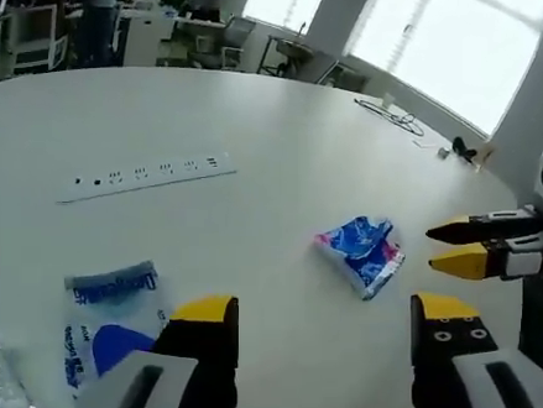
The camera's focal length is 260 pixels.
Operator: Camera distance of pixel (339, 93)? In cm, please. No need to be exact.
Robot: 122 centimetres
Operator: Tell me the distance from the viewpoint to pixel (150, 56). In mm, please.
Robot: 2373 millimetres
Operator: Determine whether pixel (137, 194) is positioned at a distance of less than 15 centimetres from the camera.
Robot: no
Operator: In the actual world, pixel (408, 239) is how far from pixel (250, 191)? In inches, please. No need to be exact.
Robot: 11 inches
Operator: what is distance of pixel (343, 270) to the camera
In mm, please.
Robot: 312 millimetres
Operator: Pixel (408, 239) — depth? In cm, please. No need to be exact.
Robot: 42 centimetres
